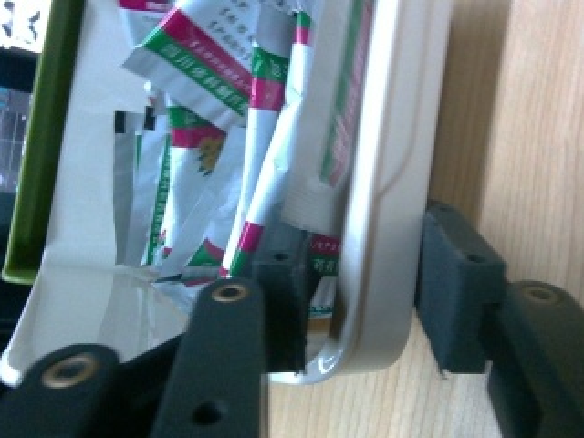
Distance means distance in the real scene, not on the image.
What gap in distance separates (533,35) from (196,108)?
4.18 inches

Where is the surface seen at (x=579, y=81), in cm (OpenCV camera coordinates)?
(7.5, -3.6, 9.7)

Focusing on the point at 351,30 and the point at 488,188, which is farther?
the point at 488,188

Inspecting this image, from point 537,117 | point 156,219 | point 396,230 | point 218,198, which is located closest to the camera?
point 396,230

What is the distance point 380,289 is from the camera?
0.084 metres

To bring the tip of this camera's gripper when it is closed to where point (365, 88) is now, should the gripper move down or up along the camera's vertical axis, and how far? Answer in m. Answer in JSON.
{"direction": "up", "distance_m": 0.039}

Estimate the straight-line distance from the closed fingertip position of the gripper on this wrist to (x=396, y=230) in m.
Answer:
0.029

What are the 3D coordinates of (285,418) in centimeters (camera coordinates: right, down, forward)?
(-0.3, 10.8, 21.5)

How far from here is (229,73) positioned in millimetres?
126

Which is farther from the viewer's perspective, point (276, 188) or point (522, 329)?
point (276, 188)

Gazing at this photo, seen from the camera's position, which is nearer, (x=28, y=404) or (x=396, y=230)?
(x=28, y=404)

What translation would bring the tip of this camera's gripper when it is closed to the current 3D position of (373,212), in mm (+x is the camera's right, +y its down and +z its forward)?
(0, -9, -20)

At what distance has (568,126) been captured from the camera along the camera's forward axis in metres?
0.098

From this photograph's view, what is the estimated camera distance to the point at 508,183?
112mm

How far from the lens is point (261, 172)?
8.8 centimetres

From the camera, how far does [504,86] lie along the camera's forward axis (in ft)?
0.384

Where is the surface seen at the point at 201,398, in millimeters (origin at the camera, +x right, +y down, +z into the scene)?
(-11, 23, 51)

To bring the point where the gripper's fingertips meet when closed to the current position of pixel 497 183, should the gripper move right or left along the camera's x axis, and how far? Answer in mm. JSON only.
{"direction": "right", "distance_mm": 43}

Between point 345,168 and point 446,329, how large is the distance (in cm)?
4.5

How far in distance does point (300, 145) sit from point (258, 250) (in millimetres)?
27

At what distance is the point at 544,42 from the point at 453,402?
0.364 feet

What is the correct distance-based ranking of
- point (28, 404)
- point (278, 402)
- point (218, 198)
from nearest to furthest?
point (28, 404), point (218, 198), point (278, 402)

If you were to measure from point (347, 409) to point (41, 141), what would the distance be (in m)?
0.178

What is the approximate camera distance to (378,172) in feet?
0.305

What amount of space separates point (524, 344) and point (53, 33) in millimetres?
218

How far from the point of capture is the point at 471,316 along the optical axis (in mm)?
71

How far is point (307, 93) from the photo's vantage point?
91 millimetres
